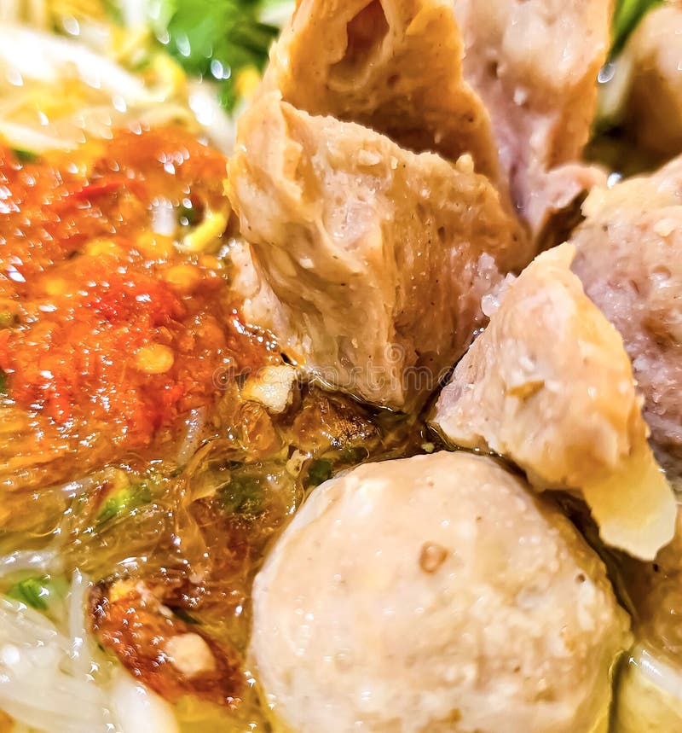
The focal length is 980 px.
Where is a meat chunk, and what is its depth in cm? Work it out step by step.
Location: (366, 250)
Edges: (251, 109), (458, 357)
Apparent size = √((458 − 251)² + (357 − 109)²) = 323 px
Actual size ≈ 2.7 cm
Distance = focal length × actual size / apparent size = 980 × 2.7 / 323 = 8.2 cm
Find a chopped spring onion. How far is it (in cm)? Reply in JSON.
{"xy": [38, 591], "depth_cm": 8.3}
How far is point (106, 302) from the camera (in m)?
0.091
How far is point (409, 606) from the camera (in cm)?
7.1
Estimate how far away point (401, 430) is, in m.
0.092
